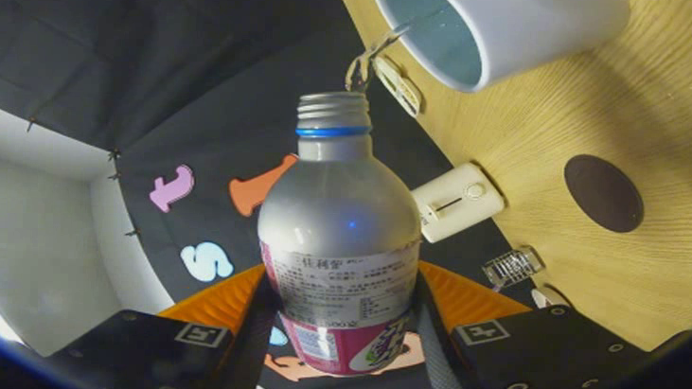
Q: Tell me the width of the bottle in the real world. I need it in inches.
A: 2.3 inches
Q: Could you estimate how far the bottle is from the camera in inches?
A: 3.8 inches
